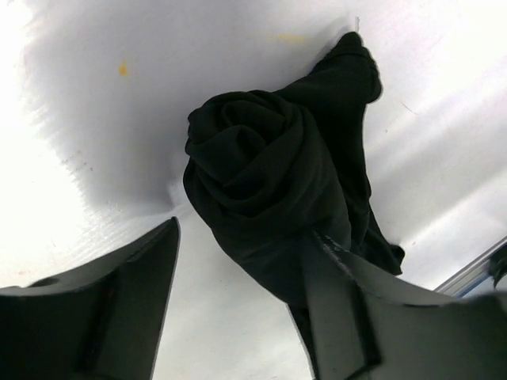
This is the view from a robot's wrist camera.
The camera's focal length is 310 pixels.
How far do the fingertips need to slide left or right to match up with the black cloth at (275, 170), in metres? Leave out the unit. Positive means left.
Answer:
-0.015
